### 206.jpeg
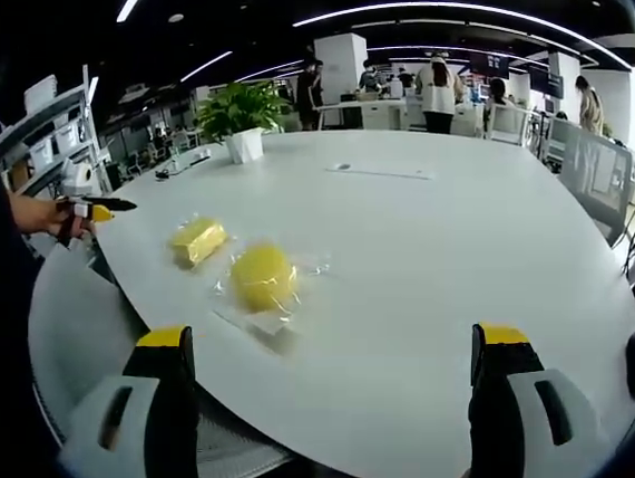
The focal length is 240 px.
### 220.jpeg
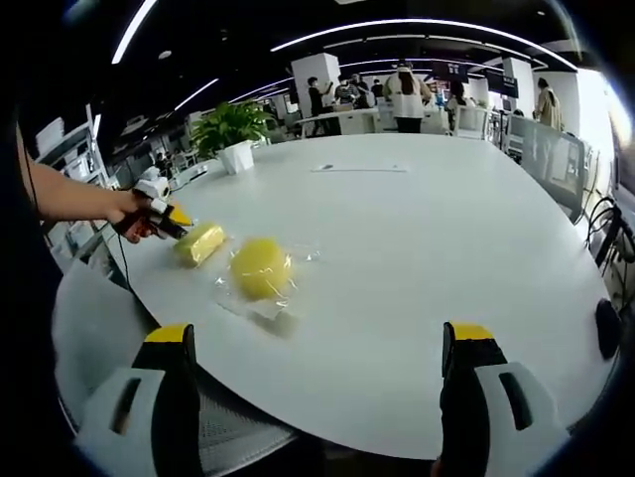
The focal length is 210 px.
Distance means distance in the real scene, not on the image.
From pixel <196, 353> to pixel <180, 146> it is 666 cm.
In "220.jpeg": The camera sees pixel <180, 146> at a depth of 481 cm.
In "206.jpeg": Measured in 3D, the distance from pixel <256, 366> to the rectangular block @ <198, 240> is 24 cm.
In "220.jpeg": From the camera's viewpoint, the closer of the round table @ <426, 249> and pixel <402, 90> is the round table @ <426, 249>.
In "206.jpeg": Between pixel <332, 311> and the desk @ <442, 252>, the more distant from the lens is the desk @ <442, 252>.
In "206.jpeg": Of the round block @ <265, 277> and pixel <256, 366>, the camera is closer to pixel <256, 366>.
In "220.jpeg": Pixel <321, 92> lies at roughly 427 cm from the camera.
